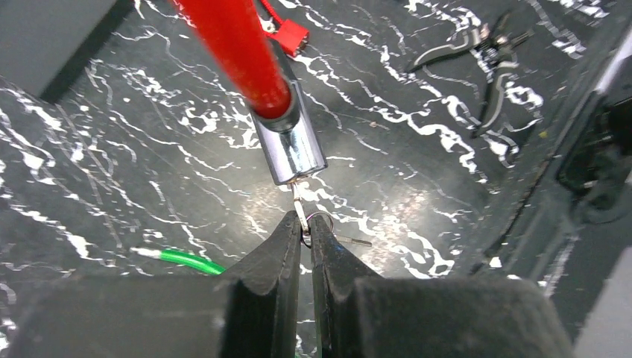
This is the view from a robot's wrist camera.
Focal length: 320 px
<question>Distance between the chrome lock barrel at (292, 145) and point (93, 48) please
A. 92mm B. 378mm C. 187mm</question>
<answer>B</answer>
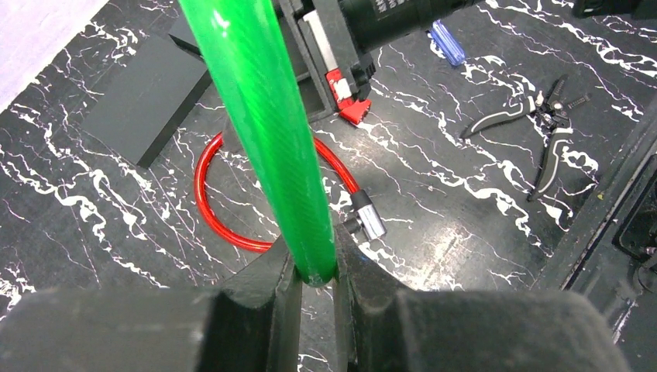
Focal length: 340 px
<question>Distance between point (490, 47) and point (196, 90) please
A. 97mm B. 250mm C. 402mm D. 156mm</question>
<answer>C</answer>
